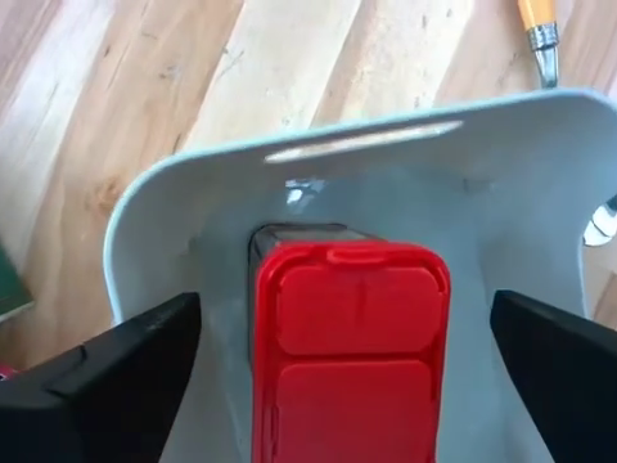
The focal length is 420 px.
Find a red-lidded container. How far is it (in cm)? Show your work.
Position in the image: (352, 295)
Endpoints: (253, 351), (444, 351)
Span in pixels = 444 - 253 = 191 px
Actual span ≈ 4.5 cm
Depth = focal length * actual span / span in pixels = 420 * 4.5 / 191 = 9.9 cm
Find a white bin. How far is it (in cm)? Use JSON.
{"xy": [478, 180], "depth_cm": 18.4}
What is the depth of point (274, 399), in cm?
9.4
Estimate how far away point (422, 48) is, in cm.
18.0
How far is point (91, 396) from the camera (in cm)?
6.3
